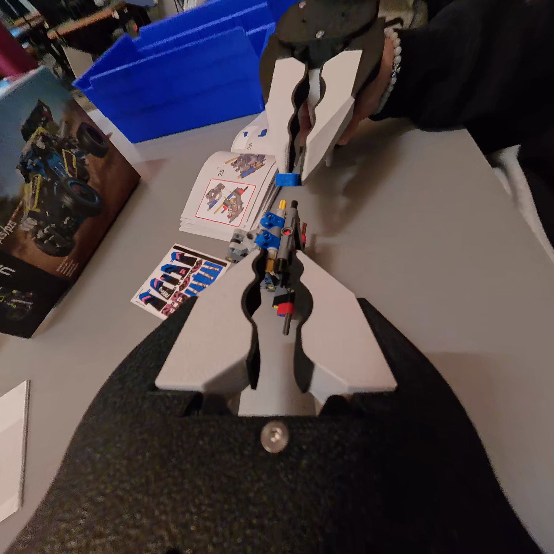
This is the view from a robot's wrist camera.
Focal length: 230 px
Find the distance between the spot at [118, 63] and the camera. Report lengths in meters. 0.428 m
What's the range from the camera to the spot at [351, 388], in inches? 2.5 in
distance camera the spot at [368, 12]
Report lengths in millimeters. 166 mm
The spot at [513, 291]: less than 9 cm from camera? no
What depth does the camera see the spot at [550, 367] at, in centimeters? 13.8 cm
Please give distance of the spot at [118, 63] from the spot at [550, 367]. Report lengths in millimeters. 700 mm
